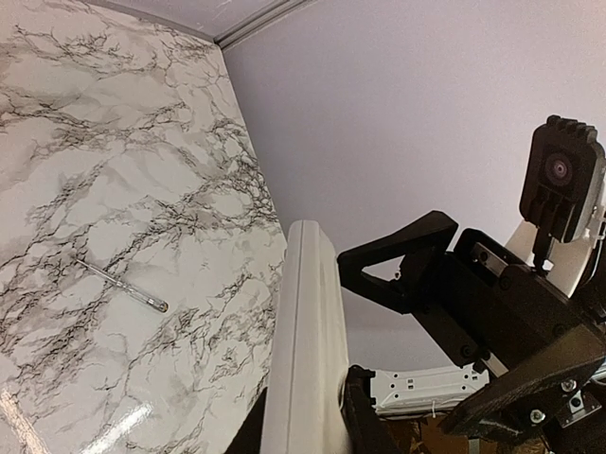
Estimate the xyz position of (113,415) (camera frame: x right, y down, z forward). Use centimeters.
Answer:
(-20.2, 18.8, 25.0)

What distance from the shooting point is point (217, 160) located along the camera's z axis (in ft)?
1.744

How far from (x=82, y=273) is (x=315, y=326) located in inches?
11.90

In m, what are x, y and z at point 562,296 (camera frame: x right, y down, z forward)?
(0.124, 0.031, 0.121)

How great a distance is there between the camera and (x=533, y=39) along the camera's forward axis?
438 mm

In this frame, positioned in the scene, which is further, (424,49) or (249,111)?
(249,111)

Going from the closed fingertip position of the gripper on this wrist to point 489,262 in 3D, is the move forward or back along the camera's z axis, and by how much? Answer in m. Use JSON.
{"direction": "forward", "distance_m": 0.072}

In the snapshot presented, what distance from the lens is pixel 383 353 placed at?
2.370 ft

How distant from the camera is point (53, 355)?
21.8 cm

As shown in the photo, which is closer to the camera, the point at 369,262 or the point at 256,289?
the point at 369,262

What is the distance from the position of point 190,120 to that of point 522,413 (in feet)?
1.811

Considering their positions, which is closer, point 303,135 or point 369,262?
point 369,262

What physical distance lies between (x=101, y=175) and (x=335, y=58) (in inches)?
19.76

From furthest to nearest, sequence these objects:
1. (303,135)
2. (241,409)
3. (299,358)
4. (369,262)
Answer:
(303,135)
(241,409)
(369,262)
(299,358)

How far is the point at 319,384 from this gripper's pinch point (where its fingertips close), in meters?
0.030

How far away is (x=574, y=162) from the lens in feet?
0.335

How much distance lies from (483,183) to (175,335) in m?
0.582

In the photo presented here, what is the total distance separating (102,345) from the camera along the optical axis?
27.0 cm

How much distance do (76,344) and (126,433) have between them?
109 millimetres

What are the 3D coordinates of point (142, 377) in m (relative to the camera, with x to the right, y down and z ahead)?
(-0.186, 0.161, 0.300)

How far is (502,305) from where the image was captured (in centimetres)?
14.7

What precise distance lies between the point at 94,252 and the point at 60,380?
141 millimetres

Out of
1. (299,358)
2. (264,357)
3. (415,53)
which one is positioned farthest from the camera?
(415,53)

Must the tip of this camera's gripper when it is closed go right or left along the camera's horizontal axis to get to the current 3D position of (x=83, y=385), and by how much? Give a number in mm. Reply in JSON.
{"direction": "left", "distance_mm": 222}

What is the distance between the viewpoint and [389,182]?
2.034ft

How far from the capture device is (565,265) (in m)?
0.127

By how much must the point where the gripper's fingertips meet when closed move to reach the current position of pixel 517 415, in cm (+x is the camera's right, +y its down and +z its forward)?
(9.1, 2.8, 1.2)
